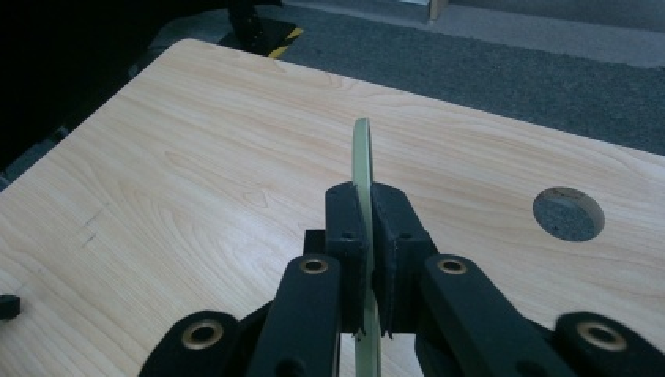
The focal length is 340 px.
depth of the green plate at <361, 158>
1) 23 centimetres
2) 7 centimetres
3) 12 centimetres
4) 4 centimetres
3
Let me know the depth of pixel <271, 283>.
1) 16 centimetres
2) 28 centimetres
2
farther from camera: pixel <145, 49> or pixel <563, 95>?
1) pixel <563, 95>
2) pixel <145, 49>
2
